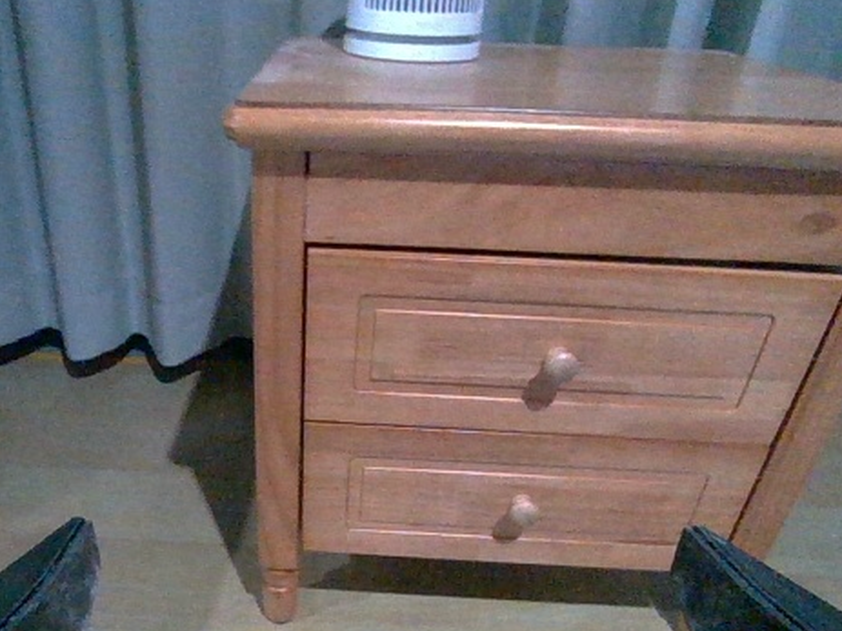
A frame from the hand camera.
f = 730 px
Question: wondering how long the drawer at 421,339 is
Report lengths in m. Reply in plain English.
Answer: It's about 0.354 m long.

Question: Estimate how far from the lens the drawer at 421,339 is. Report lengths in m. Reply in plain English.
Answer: Its depth is about 0.518 m.

